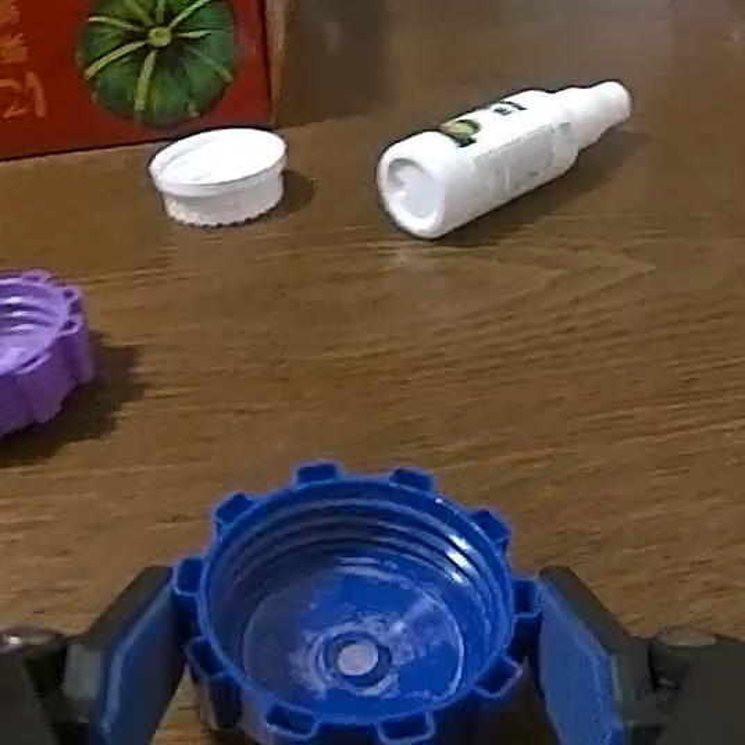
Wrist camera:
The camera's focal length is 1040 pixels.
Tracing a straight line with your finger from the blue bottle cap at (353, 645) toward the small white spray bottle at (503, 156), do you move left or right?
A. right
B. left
A. right
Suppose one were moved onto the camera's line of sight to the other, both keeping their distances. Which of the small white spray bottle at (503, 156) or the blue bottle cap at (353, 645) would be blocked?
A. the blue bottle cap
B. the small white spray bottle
B. the small white spray bottle
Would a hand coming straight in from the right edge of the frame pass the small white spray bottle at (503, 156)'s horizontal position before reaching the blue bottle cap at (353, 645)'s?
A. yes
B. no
A. yes
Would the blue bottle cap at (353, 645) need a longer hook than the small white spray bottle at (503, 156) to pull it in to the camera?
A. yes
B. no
B. no
